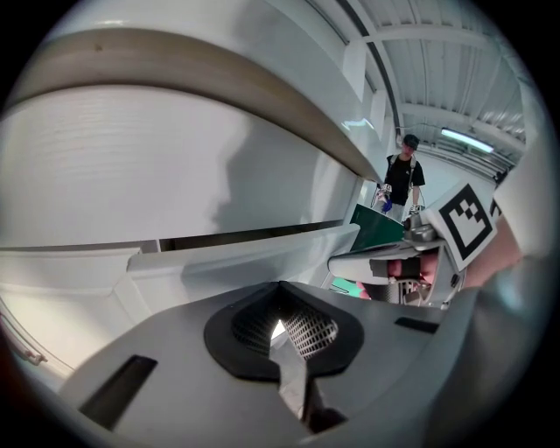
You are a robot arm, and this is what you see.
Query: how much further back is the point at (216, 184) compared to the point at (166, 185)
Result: 0.021 m
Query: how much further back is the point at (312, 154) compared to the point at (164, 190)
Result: 0.058 m
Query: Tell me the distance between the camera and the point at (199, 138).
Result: 0.071 m
